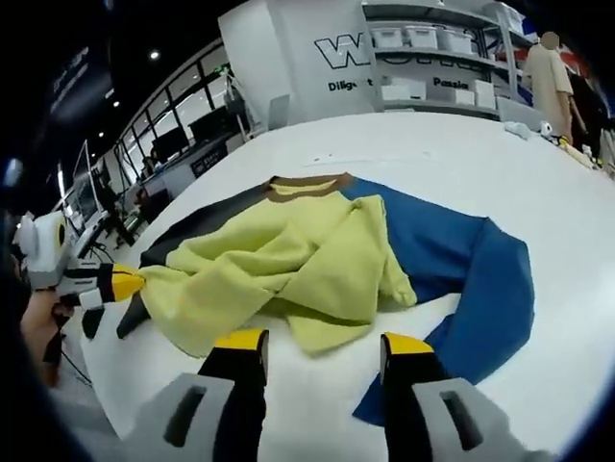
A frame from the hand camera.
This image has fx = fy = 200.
the surface at (180,174) distance to camera	1.69 m
sensor-to-surface at (268,319) distance	0.16 m
viewer distance to the surface at (301,391)	0.11 m
depth at the surface at (184,193)	0.53 m
camera depth of the surface at (193,160)	1.68 m
